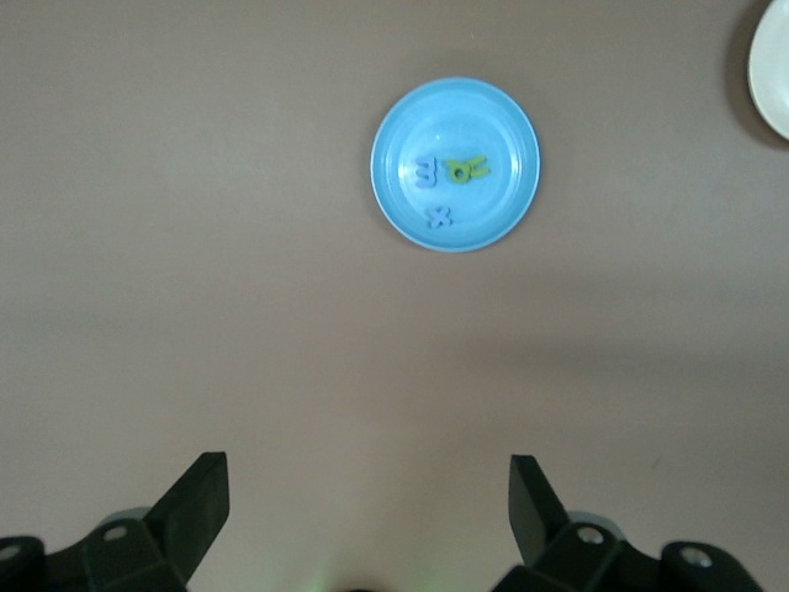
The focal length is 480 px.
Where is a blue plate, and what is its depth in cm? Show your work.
Location: (456, 151)
Edges: (455, 78), (455, 250)
Span in the image = 250 - 78 = 172 px
Actual span ≈ 19.9 cm
Distance = focal length * actual span / span in the image = 480 * 19.9 / 172 = 55.5 cm
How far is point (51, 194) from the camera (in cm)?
61.7
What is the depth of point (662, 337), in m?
0.614
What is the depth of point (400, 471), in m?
0.664
